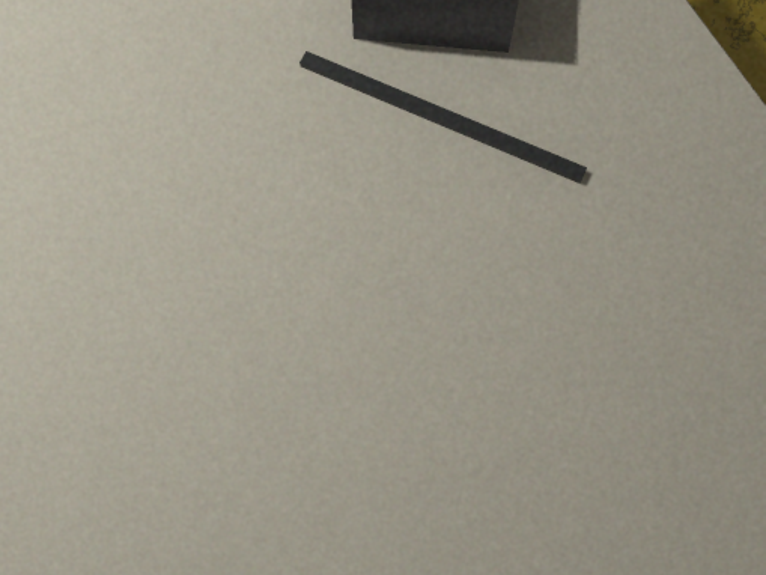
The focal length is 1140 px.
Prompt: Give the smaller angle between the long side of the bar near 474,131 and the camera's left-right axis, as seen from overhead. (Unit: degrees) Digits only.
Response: 26

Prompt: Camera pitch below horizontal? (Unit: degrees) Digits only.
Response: 72

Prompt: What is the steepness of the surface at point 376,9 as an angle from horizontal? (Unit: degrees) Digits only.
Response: 90

